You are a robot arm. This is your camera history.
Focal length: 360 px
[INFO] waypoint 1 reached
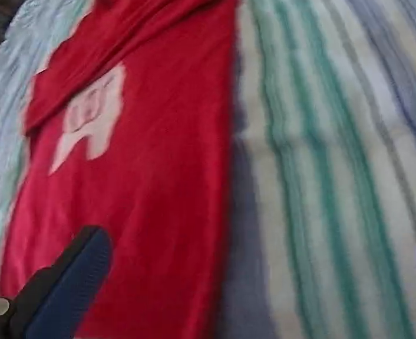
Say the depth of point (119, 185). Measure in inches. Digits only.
11.3
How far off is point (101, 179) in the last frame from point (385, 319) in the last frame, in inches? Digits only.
9.7
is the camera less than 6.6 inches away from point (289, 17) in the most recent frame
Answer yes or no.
no
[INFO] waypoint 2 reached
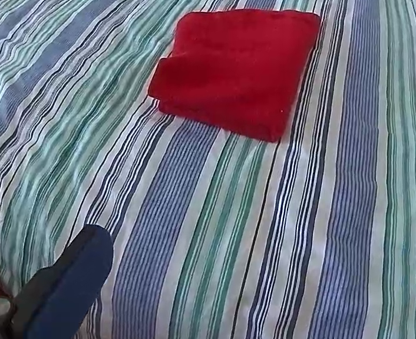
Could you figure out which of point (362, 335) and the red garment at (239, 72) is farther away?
red garment at (239, 72)
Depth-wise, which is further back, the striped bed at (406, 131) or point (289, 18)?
point (289, 18)
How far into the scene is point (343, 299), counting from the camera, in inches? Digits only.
12.6
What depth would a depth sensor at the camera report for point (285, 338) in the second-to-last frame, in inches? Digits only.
6.6
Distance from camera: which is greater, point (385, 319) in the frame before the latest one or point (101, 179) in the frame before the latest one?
point (101, 179) in the frame before the latest one
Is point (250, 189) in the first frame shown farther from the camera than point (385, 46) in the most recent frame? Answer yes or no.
no
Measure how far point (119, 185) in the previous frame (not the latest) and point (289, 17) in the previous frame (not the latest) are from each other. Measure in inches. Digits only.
7.4
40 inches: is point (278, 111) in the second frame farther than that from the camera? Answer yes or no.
no
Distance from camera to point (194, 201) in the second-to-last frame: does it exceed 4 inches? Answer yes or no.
yes
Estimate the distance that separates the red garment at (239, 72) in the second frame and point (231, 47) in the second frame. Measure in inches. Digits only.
2.5
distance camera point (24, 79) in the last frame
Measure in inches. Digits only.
21.4
